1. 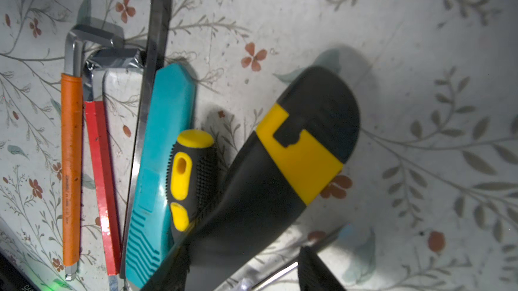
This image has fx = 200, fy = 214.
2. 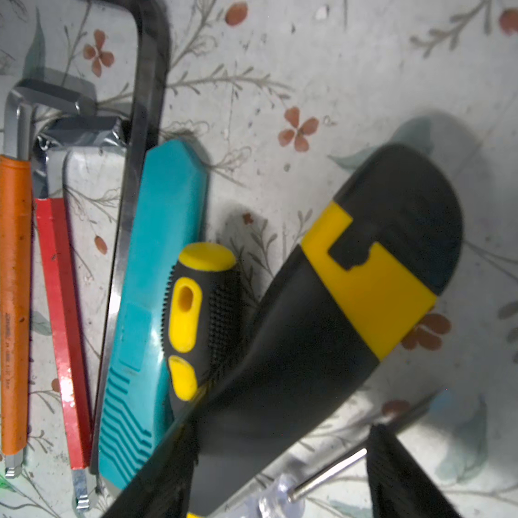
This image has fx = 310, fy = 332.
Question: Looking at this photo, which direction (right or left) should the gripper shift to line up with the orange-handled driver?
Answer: Left

